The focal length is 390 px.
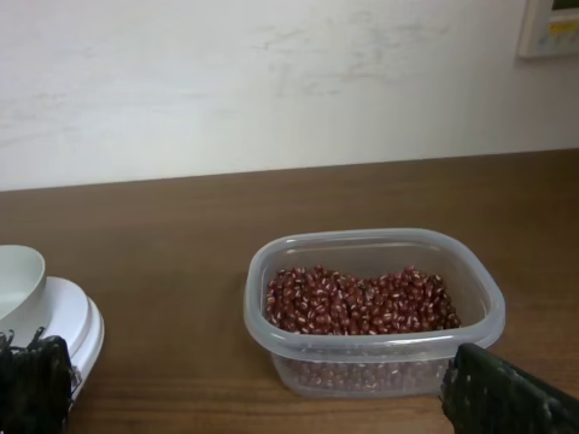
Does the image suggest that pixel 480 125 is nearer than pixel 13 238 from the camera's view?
No

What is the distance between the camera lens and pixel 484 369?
0.274ft

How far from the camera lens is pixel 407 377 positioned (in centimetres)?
25.1

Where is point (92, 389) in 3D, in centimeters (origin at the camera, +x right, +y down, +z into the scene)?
(-15.0, 13.1, 28.6)

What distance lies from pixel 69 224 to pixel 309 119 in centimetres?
37.1

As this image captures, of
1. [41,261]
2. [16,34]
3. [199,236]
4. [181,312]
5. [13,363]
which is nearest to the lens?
[13,363]

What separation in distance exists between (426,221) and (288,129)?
248mm

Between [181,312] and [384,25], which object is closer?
[181,312]

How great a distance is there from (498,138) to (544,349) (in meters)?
0.40

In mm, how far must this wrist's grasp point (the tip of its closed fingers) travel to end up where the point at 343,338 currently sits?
139

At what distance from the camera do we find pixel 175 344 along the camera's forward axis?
1.055 feet

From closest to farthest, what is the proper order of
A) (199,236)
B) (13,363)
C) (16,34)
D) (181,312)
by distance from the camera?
(13,363) < (181,312) < (199,236) < (16,34)

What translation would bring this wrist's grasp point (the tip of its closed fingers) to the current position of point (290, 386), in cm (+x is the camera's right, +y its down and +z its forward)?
(0.6, 8.2, 17.6)

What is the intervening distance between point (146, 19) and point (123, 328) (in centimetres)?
40.9

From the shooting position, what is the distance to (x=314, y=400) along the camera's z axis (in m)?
0.27

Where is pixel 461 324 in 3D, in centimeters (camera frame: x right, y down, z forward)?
(11.8, 7.4, 27.6)

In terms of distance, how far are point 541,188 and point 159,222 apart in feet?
1.62

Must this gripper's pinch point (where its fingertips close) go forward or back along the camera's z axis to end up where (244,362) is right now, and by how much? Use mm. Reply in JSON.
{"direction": "forward", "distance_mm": 208}

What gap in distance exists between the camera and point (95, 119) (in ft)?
1.89

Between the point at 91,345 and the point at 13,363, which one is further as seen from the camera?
the point at 91,345

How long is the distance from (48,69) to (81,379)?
18.41 inches

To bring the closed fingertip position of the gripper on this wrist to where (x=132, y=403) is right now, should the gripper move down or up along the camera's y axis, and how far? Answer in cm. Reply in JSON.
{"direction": "down", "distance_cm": 10.0}

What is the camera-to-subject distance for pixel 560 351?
0.981ft

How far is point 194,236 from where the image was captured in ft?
1.53

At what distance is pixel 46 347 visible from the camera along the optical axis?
8.2 cm

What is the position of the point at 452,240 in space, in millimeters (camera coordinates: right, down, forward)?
(121, 17, 299)

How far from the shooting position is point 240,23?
1.712 ft
